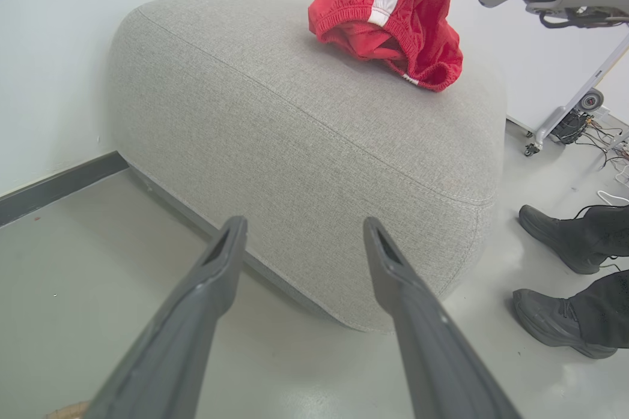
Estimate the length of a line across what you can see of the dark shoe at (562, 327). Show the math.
Real span ≈ 9.4 cm
Opposite edges: (557, 345), (570, 304)
Span in the image = sqrt((570 - 557)^2 + (345 - 304)^2) = 43 px
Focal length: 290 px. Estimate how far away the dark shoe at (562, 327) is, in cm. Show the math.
Distance = focal length * real span / span in the image = 290 * 9.4 / 43 = 63.4 cm
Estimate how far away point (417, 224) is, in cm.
29.2
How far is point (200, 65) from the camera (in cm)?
32.5
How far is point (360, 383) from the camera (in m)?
0.461
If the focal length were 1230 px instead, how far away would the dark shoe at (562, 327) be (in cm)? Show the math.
Distance = focal length * real span / span in the image = 1230 * 9.4 / 43 = 268.9 cm
